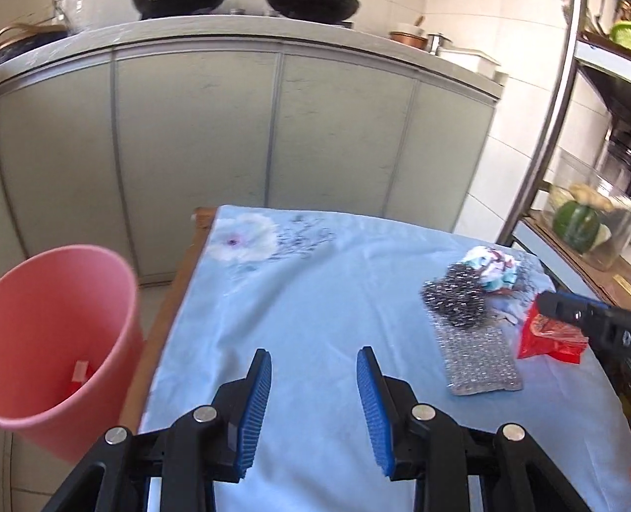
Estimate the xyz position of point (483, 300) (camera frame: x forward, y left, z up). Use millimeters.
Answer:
(260, -161, -40)

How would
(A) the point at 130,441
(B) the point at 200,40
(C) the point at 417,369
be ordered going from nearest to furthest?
1. (A) the point at 130,441
2. (C) the point at 417,369
3. (B) the point at 200,40

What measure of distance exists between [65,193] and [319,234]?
28.19 inches

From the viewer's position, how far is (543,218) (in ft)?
1.514

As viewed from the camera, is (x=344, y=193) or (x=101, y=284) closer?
(x=101, y=284)

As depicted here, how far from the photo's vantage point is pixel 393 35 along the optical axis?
103.1 cm

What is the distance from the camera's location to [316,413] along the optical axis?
0.621 ft

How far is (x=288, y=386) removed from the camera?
204mm

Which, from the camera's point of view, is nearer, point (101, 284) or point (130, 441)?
point (130, 441)

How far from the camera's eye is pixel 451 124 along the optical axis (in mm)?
864

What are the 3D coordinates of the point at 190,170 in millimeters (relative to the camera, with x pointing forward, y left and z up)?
(707, 314, 221)

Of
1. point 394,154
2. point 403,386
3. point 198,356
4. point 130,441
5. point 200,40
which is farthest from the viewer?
point 394,154

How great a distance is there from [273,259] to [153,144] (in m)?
0.545

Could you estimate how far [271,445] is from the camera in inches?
6.47

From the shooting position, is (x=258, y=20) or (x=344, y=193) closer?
(x=258, y=20)

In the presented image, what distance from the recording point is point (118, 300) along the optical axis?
11.53 inches

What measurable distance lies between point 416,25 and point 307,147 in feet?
2.757

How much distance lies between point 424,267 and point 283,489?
0.931 ft

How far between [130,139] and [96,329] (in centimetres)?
49.5

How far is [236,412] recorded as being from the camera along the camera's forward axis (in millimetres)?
77

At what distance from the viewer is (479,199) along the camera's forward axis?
40.24 inches

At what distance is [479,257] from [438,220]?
85.9 cm

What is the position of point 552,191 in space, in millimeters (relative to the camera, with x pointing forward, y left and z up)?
(439, -444, 133)
